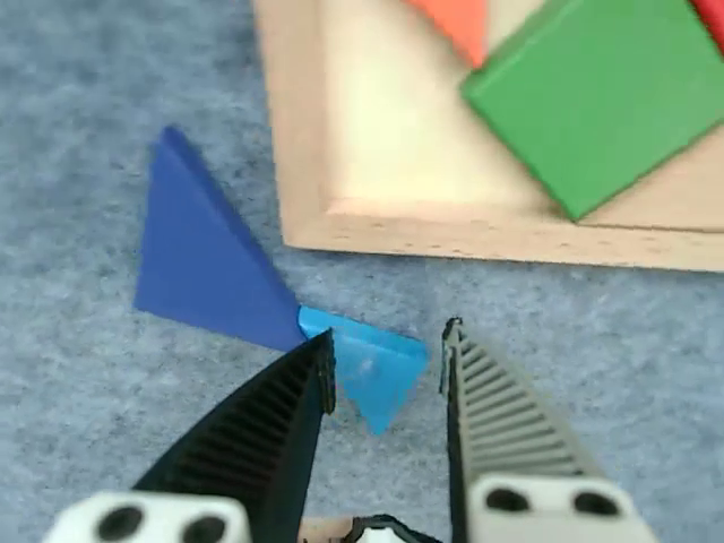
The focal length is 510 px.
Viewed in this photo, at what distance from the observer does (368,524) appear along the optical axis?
19.3 cm

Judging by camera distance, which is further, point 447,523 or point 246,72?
point 447,523

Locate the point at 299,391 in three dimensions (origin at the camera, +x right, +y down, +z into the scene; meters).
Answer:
(-0.013, 0.025, 0.107)

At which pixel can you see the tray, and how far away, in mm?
(454, 232), 109 mm

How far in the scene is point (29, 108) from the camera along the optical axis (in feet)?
0.343

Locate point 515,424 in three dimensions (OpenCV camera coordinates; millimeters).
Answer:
(27, 27, 91)

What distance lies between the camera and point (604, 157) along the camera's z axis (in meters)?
0.096

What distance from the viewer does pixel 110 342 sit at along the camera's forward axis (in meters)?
0.143

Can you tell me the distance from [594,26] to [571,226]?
0.039 m

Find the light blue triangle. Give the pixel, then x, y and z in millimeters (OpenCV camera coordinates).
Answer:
(367,368), at (1, 25, 132)

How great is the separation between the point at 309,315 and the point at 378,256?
23 millimetres

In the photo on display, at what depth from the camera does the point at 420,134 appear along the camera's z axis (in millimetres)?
101

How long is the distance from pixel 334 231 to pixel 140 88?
48mm

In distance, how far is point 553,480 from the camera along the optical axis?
7.8cm

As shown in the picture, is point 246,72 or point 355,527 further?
point 355,527

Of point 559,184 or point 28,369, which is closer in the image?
point 559,184

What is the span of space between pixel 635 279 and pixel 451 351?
5.0 cm

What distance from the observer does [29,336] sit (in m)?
0.142

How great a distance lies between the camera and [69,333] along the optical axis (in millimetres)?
141
